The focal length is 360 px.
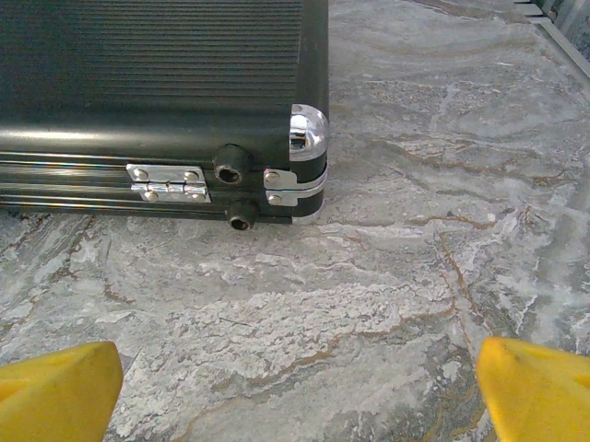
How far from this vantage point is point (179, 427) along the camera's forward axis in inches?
5.08

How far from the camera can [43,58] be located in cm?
15.7

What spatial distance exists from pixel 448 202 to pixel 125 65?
168 millimetres

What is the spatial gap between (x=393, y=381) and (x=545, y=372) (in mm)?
76

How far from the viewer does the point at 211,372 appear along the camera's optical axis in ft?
0.461

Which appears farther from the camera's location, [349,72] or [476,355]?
[349,72]

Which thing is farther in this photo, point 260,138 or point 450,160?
point 450,160

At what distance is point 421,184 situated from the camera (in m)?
0.198

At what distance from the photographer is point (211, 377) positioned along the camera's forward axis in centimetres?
13.9

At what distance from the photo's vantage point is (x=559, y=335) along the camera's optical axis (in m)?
0.149

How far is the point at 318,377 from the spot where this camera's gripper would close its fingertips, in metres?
0.053

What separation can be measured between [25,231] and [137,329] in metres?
0.086

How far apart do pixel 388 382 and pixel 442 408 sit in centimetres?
2.1

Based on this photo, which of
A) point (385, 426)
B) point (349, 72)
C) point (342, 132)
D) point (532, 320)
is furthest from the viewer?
point (349, 72)

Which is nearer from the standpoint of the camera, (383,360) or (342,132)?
(383,360)

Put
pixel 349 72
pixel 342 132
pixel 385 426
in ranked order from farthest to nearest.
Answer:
1. pixel 349 72
2. pixel 342 132
3. pixel 385 426

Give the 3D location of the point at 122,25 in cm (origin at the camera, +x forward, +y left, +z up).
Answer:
(16.9, 8.3, 9.3)

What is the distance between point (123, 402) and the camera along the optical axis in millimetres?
134

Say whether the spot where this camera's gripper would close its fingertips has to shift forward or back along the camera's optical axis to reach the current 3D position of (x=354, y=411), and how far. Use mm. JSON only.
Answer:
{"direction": "forward", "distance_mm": 39}

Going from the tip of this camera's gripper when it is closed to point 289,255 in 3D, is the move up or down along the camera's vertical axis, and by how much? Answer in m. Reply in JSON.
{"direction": "up", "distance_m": 0.019}

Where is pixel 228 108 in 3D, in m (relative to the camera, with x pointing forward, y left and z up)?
(0.135, 0.026, 0.042)

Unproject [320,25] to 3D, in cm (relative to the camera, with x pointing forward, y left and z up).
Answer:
(17.4, -1.1, 9.5)

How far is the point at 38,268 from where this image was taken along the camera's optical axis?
16.8cm

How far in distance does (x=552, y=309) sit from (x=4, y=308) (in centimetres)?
24.0

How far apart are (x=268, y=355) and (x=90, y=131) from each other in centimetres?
11.1

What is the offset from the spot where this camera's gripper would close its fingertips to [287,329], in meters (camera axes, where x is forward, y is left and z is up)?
(0.057, 0.005, -0.010)

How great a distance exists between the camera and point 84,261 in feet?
0.556
